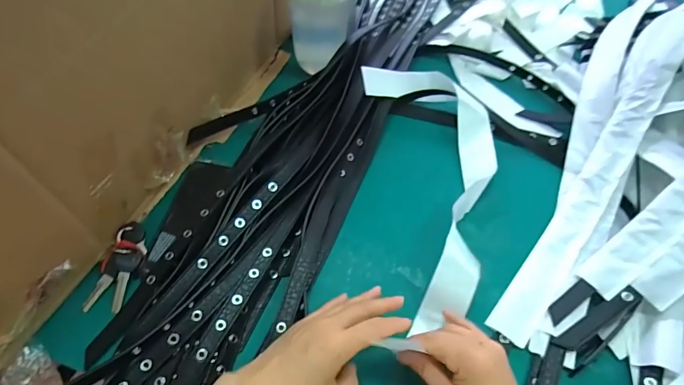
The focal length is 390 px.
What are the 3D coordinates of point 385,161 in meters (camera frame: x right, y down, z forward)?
(0.061, -0.044, 0.553)

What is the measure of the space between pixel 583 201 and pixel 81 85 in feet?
1.87

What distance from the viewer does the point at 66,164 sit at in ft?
1.16

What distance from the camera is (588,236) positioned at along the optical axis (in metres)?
0.47

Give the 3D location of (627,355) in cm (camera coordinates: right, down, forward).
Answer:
(29.9, 17.1, 41.4)

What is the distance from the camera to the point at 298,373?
0.32 m

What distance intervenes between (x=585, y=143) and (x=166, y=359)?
57.9 centimetres

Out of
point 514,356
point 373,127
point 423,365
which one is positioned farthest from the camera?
point 373,127

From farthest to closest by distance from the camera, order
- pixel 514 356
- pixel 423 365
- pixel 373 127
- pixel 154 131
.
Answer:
pixel 373 127
pixel 154 131
pixel 514 356
pixel 423 365

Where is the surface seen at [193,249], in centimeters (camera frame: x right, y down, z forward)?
(-16.3, 6.2, 43.1)

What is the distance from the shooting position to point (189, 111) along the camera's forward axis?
513 millimetres

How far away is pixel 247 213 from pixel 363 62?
313 millimetres

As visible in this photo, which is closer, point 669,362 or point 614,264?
point 669,362

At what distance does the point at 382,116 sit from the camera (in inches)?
22.50

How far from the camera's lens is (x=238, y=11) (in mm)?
544

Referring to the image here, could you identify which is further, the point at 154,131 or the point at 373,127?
the point at 373,127

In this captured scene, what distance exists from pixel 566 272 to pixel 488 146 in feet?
0.61

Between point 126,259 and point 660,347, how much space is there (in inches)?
22.55

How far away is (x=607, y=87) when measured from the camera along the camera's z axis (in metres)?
0.56

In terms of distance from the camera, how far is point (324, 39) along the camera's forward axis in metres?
0.59

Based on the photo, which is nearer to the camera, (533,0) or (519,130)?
(519,130)

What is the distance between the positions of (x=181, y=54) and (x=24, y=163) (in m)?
0.22

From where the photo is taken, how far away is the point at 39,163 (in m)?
0.34
